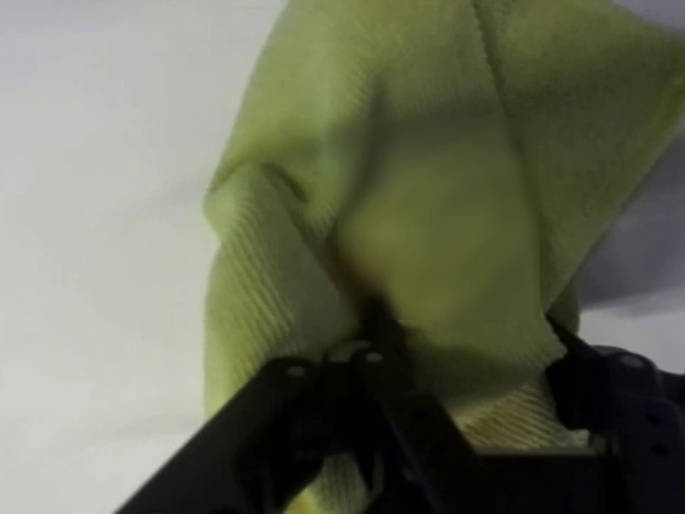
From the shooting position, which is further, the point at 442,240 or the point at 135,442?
the point at 135,442

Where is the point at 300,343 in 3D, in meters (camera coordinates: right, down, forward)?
(-0.010, 0.021, 0.130)

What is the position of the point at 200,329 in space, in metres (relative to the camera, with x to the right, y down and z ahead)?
(-0.052, 0.027, 0.194)

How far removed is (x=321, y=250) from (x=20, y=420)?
17.4 centimetres

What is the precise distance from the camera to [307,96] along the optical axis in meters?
0.15

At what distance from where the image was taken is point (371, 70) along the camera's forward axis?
0.457 feet

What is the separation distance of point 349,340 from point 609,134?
0.292ft

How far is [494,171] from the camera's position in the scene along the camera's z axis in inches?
5.62

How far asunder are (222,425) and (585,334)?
120 millimetres

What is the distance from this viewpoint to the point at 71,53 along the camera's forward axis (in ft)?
0.55

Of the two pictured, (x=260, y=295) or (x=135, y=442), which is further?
(x=135, y=442)

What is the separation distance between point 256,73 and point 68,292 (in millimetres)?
113

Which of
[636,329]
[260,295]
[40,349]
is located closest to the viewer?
[260,295]

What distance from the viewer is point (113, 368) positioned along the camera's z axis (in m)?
0.21

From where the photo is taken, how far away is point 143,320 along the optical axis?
0.20 metres

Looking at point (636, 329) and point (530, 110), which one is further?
point (636, 329)

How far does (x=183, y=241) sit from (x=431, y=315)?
0.09 m

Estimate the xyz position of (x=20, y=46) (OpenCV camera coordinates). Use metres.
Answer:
(-0.102, -0.067, 0.170)

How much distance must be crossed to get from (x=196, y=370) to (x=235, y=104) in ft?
0.33

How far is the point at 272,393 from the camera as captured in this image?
111 millimetres

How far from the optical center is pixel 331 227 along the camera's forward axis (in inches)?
5.79

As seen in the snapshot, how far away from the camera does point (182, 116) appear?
0.17 m

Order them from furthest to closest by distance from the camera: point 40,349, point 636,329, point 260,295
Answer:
point 40,349 > point 636,329 > point 260,295
